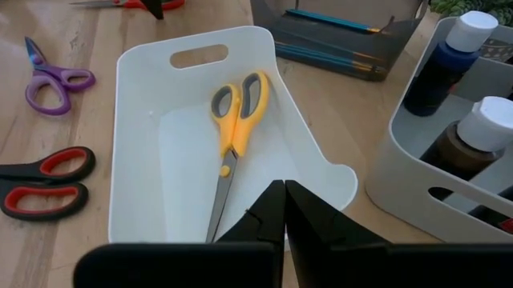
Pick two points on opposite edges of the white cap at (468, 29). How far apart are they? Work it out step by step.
Actual span ≈ 2.8 cm
Edge pixels: (456, 20), (484, 41)
Span in the image = √((484 - 456)² + (41 - 20)²) = 35 px
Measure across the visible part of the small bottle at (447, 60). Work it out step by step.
Actual span ≈ 3.3 cm
Edge pixels: (434, 50), (463, 73)
Span in the image = √((463 - 434)² + (73 - 50)²) = 37 px
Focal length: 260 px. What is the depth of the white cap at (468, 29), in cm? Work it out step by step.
Depth = focal length × actual span / span in the image = 260 × 2.8 / 35 = 20.8 cm
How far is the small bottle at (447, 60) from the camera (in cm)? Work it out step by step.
Depth = focal length × actual span / span in the image = 260 × 3.3 / 37 = 23.2 cm
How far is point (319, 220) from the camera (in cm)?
6.8
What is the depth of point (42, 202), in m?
0.23
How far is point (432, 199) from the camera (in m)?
0.17
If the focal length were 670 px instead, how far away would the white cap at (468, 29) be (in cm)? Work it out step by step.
Depth = focal length × actual span / span in the image = 670 × 2.8 / 35 = 53.6 cm
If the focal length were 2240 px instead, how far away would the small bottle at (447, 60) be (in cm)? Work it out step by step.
Depth = focal length × actual span / span in the image = 2240 × 3.3 / 37 = 199.8 cm
